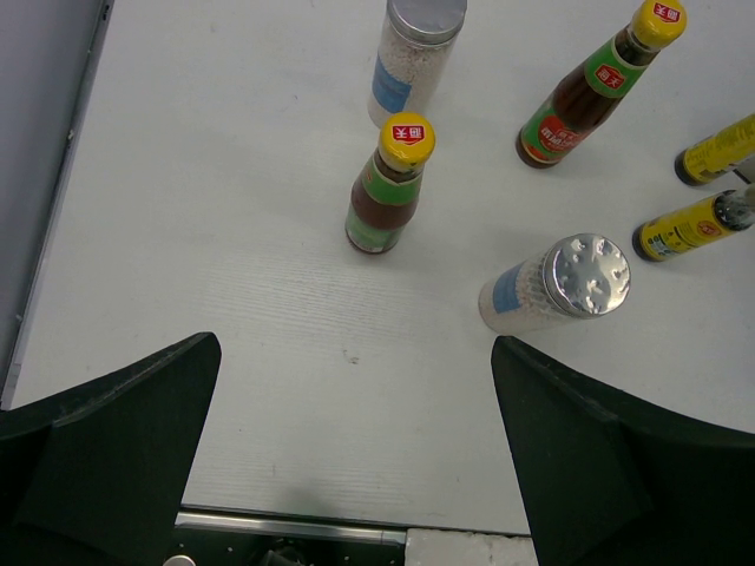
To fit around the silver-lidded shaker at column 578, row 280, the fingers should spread 5.3 centimetres.
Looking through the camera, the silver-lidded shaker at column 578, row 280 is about 30.1 centimetres away.
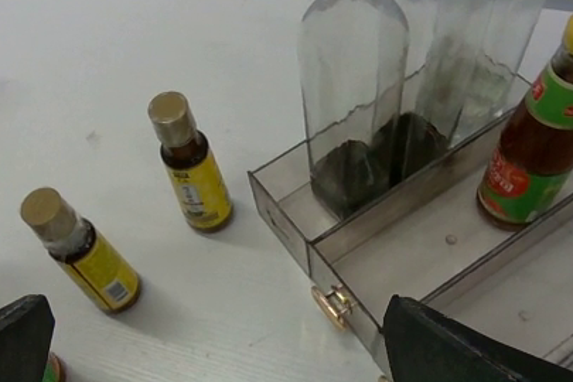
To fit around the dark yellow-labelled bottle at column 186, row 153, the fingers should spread 3.4 centimetres.
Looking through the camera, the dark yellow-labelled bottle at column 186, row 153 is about 39.6 centimetres away.
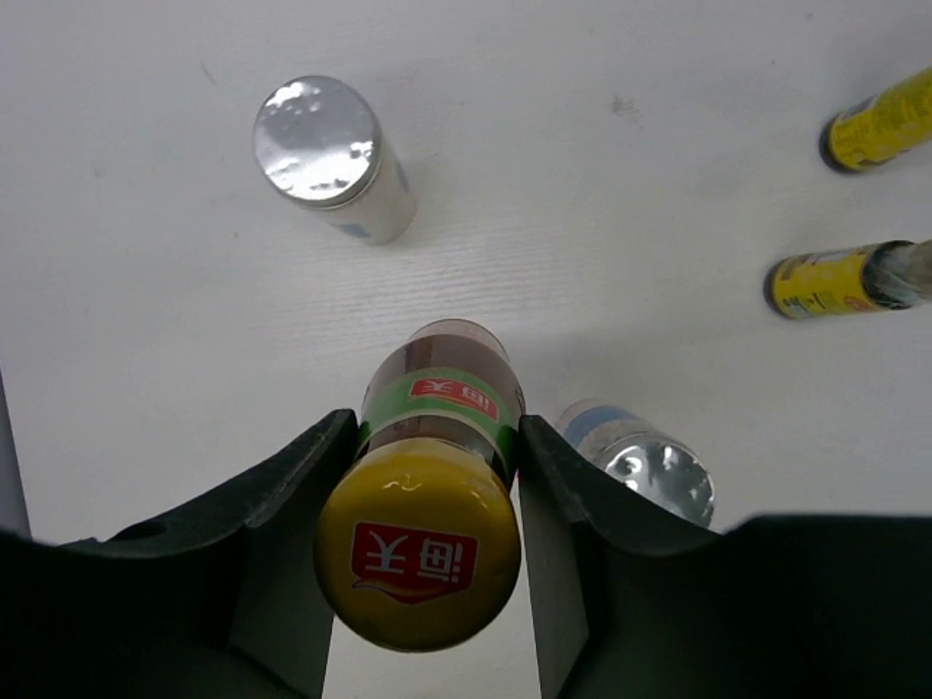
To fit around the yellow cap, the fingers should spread 3.3 centimetres.
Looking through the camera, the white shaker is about 25.9 centimetres away.
